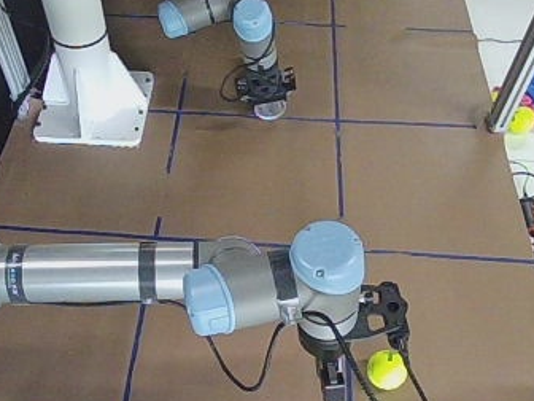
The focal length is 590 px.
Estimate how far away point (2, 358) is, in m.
1.09
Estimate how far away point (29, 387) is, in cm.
105.9
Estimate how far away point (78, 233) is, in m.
1.26
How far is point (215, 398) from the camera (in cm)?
104.8
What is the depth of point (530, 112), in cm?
157.9
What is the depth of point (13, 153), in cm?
139.2
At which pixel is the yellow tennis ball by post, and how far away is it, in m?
(523, 120), 1.547 m
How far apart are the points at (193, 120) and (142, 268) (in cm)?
81.4
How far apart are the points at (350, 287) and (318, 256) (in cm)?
5.0
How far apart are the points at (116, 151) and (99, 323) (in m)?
0.46
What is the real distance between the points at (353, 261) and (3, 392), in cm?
74.7
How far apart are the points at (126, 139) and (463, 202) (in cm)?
79.2
